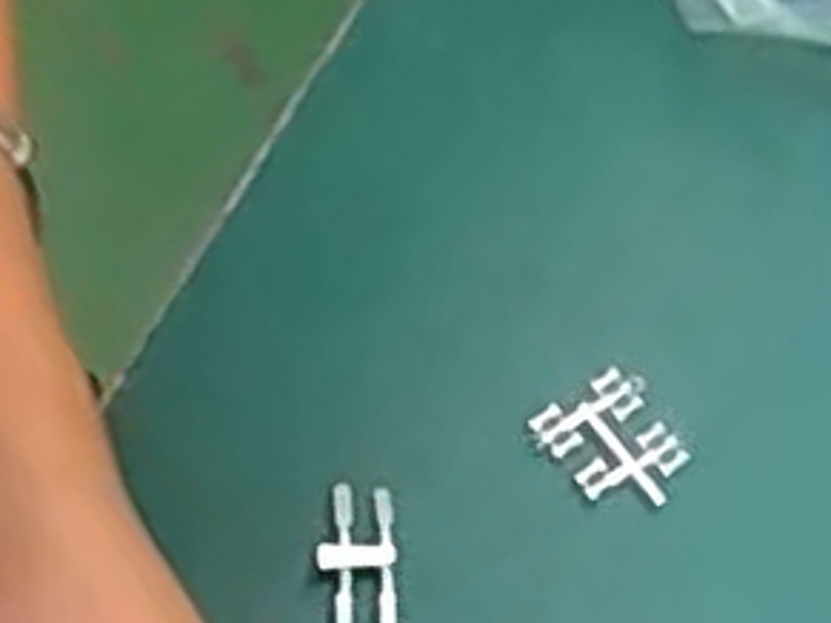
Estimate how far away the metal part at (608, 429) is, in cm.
39.1
